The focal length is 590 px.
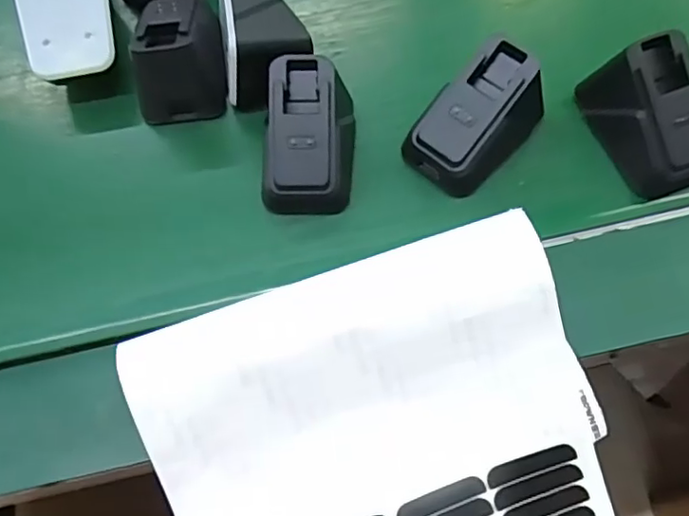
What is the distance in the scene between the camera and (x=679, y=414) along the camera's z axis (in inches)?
36.87

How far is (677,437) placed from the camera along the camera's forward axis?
93.2cm

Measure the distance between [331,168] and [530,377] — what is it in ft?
0.407

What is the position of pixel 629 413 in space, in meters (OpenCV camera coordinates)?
(0.452, 0.246, 0.933)

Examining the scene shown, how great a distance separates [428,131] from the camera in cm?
27.2

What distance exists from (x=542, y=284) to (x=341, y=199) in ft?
0.330

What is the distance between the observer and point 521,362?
0.234 metres

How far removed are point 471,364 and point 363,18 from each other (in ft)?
0.669

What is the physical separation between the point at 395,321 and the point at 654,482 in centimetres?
89.6

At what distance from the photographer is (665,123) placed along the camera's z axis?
0.856 feet

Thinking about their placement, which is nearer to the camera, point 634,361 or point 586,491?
point 586,491

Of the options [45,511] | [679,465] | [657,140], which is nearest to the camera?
[657,140]

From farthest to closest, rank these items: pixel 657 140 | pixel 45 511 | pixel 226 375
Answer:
pixel 45 511 > pixel 657 140 > pixel 226 375

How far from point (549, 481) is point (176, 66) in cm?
24.8

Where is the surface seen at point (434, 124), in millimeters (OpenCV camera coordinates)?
(41, -62, 271)

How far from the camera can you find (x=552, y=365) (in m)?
0.236

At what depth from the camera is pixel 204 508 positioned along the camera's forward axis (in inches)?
9.09

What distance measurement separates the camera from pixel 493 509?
235 millimetres

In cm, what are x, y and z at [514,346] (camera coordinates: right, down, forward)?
(6.7, 3.5, 23.3)

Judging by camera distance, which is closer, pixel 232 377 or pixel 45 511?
pixel 232 377

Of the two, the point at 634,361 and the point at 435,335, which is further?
the point at 634,361

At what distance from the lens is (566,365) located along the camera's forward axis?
0.239 meters
